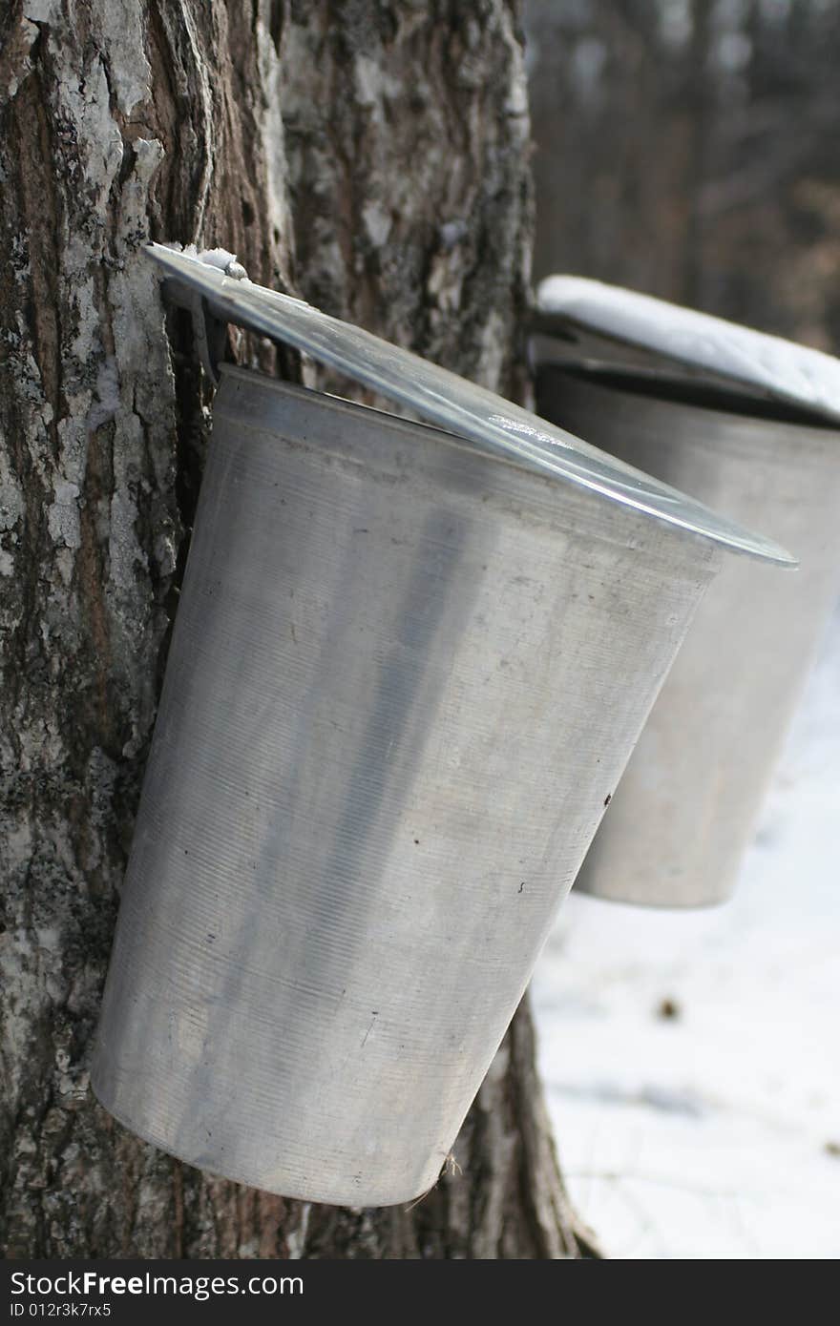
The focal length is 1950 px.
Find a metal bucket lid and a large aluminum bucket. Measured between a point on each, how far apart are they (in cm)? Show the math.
Metal bucket lid: at (445, 398), depth ≈ 71.1 cm
Large aluminum bucket: at (371, 786), depth ≈ 76.3 cm
Gap in the image plane ≈ 14.8 cm
Depth gap = 76.3 - 71.1 = 5.2 cm
Total distance = √(gap in the image plane² + depth gap²) = √(14.8² + 5.2²) = 15.7 cm
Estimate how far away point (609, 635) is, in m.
0.77
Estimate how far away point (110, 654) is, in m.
0.86
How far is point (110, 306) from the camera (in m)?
0.81
